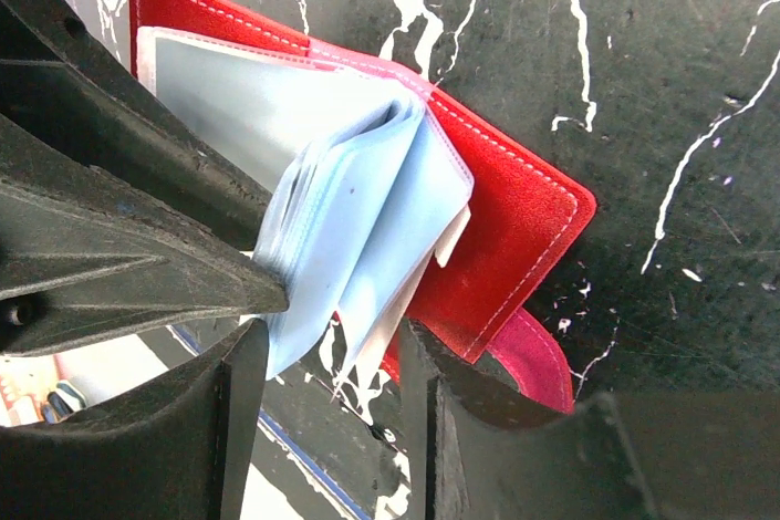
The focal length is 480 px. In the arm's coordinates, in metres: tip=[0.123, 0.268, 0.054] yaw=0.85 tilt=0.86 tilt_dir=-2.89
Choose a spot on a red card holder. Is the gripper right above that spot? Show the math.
Red card holder: at (532, 207)
Where the gripper would land: (330, 327)
Offset right in the picture ~ 0.041 m
Offset up in the picture ~ 0.038 m
Picture right, in the arm's axes = (cos(yaw), sin(yaw)) = (cos(0.85), sin(0.85)) = (0.660, 0.751)
Picture up, in the arm's axes = (-sin(yaw), cos(yaw)) = (-0.751, 0.660)
Move = offset right * picture right + offset up * picture up = 0.041 * (0.660, 0.751) + 0.038 * (-0.751, 0.660) = (-0.001, 0.056) m
New position = tip + move = (0.123, 0.268) + (-0.001, 0.056) = (0.122, 0.324) m
Length of the move = sqrt((-0.001)**2 + 0.056**2) = 0.056 m
Lined up (within 0.02 m)? 0.056 >= 0.02, so no
